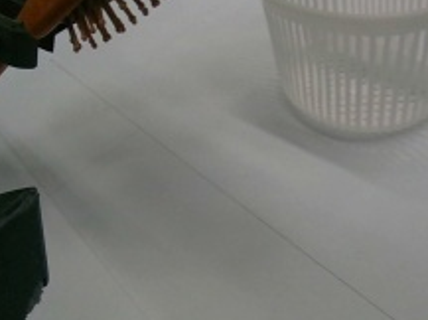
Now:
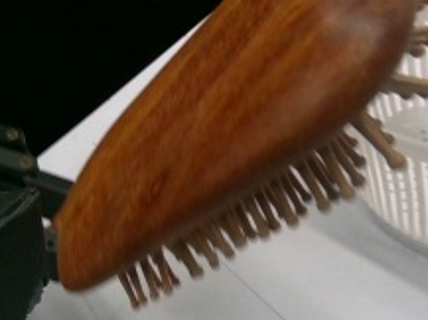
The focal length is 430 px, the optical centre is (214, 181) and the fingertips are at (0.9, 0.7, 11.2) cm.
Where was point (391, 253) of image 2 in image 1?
[303, 136]
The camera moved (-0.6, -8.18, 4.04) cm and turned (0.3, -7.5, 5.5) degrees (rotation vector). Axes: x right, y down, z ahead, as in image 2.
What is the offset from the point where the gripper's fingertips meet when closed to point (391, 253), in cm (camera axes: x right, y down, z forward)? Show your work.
Match in image 1: (303, 136)
Lens distortion: small
With the camera's turn undone = (303, 136) rotated by (-0.3, 7.5, -5.5) degrees = (359, 125)
Parallax in y = 125 - 253 = -128 px
Pixels from centre = 125 - 181 = -56 px
Depth = (focal length × move down - pixels from centre × move ahead) / parallax = (430 × (-8.18) - (-56) × 4.04) / (-128) = (-3517.4 - (-226.24)) / (-128) = -3291.16 / (-128) = 25.7 cm
Right of the camera = (x - centre x) × depth / focal length = (391 - 214) × 25.7 / 430 = 10.6 cm
Down from the camera = (y - centre y) × depth / focal length = (253 - 181) × 25.7 / 430 = 4.3 cm
From the fingertips = (right, down, depth) - fingertips = (10.6, 4.3, 25.7) - (0.9, 0.7, 11.2) = (9.7, 3.6, 14.5) cm
If I closed now, would that point be between the fingertips? no
